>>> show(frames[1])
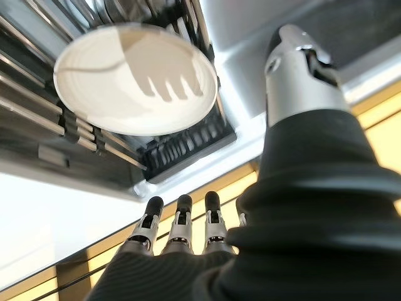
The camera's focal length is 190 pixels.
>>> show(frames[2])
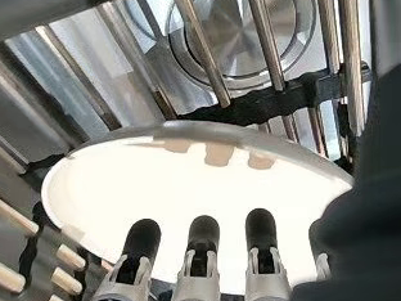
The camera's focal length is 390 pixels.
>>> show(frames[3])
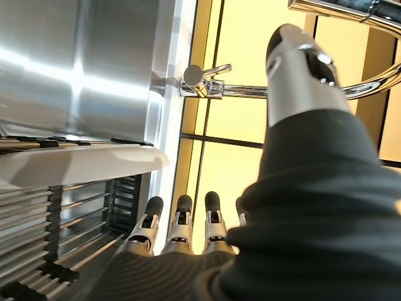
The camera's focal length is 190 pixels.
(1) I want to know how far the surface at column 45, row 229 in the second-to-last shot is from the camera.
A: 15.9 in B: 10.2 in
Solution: B
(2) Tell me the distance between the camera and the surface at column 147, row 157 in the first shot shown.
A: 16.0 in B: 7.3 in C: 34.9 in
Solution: A
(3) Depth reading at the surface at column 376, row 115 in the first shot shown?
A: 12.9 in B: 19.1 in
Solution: B
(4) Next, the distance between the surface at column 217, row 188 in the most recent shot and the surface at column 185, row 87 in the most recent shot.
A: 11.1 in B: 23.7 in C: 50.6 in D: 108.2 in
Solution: A
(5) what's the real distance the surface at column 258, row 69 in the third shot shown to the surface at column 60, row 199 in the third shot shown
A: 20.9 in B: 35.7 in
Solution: A
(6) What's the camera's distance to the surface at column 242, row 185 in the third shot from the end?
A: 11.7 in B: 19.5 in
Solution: B
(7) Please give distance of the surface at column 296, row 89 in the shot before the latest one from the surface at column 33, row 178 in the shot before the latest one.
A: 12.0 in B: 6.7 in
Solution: B
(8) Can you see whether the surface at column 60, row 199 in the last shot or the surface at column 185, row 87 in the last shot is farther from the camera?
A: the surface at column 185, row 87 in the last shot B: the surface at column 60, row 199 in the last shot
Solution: A
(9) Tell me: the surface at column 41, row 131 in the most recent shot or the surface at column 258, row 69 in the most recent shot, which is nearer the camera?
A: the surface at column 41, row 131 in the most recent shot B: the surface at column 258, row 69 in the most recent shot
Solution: A
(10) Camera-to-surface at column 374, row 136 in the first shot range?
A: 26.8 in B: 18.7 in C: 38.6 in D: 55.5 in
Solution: B
